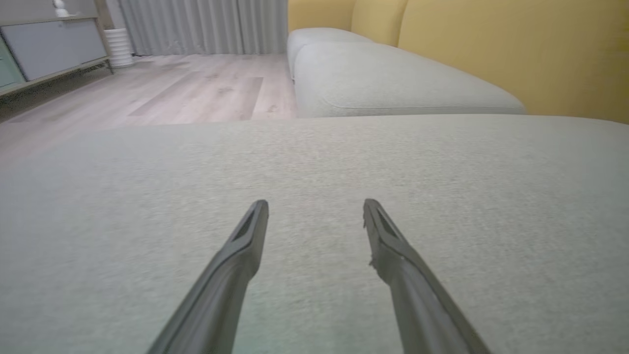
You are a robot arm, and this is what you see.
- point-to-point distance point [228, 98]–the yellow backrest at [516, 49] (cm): 151.1
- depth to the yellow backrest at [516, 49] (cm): 65.8
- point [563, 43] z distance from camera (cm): 53.5
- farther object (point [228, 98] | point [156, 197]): point [228, 98]
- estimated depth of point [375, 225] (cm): 8.9
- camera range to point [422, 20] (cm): 113.0
